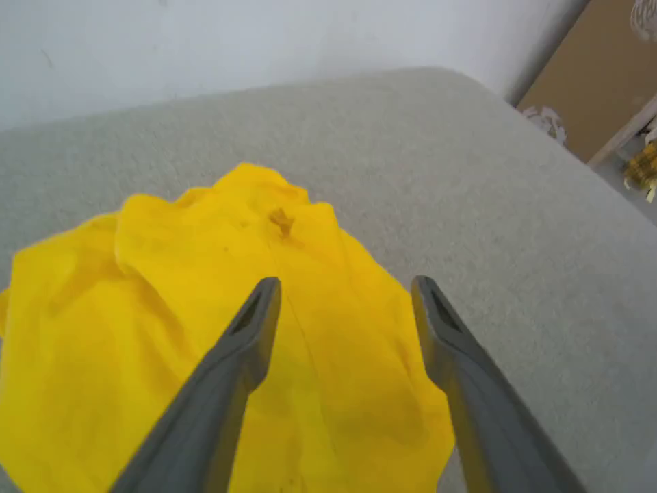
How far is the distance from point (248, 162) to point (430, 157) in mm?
160

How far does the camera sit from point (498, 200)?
0.943 ft

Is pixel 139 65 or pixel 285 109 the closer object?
pixel 285 109

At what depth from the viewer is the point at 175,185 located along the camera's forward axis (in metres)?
0.230

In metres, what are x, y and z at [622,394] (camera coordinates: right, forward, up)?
(0.220, 0.229, -0.111)

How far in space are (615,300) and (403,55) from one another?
20.75 inches

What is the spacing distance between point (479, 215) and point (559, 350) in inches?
4.65

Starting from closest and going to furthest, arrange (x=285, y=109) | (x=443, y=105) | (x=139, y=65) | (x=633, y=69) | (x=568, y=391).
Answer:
(x=568, y=391), (x=285, y=109), (x=443, y=105), (x=139, y=65), (x=633, y=69)

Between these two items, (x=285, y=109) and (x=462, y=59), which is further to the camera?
(x=462, y=59)

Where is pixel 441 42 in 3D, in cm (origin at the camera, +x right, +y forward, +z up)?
(22.0, 62.4, 40.0)

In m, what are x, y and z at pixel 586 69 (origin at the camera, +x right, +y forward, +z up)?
(0.625, 0.735, 0.431)

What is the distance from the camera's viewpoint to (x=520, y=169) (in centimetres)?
31.7

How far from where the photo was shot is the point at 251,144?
0.264 metres

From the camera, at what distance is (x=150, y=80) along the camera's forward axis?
0.434 m

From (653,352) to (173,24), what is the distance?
0.589m

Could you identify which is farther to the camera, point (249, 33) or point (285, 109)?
point (249, 33)

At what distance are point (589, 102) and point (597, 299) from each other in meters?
0.755

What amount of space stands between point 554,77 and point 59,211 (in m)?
1.064

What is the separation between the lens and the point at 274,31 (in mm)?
458

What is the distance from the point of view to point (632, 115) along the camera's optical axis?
2.206ft

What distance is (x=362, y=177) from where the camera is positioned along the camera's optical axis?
0.878ft

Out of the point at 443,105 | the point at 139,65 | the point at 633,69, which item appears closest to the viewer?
the point at 443,105

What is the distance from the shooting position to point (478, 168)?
304 mm
